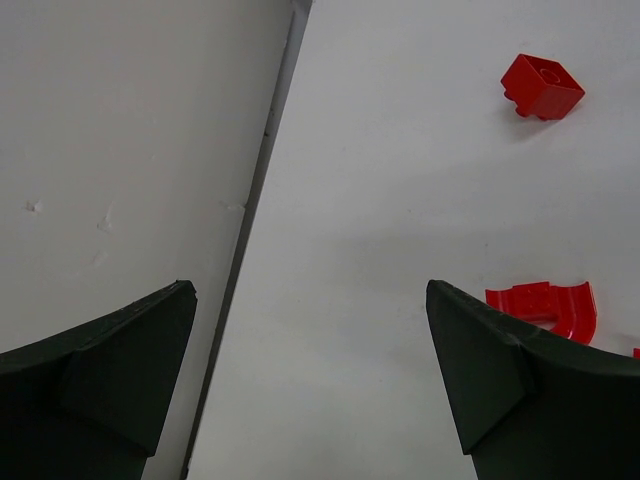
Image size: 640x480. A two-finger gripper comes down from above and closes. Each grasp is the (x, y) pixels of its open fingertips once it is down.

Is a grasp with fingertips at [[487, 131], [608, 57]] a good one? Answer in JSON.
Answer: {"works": true}

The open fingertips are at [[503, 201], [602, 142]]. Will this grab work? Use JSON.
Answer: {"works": false, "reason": "misses"}

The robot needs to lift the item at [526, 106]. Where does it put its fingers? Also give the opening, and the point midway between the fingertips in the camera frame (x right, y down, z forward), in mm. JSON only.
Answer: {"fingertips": [[499, 125], [591, 65]], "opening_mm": 57, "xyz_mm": [134, -90, 236]}

